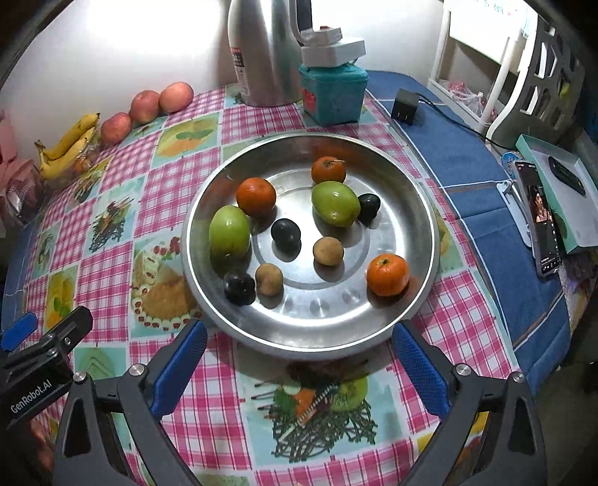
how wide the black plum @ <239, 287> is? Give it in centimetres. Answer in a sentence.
The black plum @ <239, 287> is approximately 2.5cm in width.
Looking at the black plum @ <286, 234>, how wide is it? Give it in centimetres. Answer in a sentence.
A gripper closing on the black plum @ <286, 234> needs an opening of about 2.4cm.
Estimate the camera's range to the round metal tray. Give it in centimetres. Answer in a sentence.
Relative to the camera, the round metal tray sits at a depth of 18.8cm.
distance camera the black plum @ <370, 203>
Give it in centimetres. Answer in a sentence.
In this image, the depth of the black plum @ <370, 203> is roughly 20.7cm.
